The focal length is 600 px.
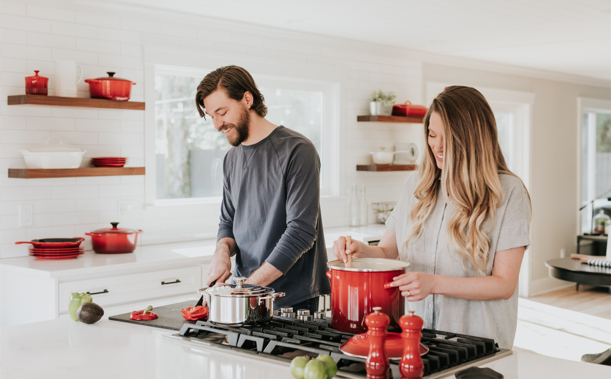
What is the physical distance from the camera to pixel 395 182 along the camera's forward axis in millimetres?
5645

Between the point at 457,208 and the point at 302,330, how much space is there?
590 millimetres

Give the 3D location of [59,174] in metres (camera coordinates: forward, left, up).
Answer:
(3.42, 1.41, 0.09)

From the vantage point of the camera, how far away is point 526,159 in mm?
7133

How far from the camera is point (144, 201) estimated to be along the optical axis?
4059mm

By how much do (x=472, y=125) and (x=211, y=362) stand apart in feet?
3.29

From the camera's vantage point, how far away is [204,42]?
4.28 m

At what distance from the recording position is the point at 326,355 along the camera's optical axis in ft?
4.50

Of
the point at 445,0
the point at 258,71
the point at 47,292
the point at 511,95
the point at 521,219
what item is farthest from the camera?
the point at 511,95

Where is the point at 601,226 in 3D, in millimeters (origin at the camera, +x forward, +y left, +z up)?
(7691, -3812, -483)

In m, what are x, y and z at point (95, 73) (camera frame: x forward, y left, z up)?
(3.79, 1.33, 0.74)

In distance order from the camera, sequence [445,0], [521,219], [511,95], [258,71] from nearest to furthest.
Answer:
1. [521,219]
2. [445,0]
3. [258,71]
4. [511,95]

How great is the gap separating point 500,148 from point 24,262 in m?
2.71

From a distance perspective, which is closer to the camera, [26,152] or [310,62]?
[26,152]

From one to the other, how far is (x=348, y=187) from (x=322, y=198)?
37 centimetres

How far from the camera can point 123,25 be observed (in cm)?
389

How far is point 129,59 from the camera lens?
393cm

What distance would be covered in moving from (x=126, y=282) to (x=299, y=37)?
2.41m

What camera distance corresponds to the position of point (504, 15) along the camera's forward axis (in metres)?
4.20

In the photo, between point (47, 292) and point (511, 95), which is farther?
point (511, 95)

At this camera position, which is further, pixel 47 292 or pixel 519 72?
pixel 519 72

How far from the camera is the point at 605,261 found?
407 cm

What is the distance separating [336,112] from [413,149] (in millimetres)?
859
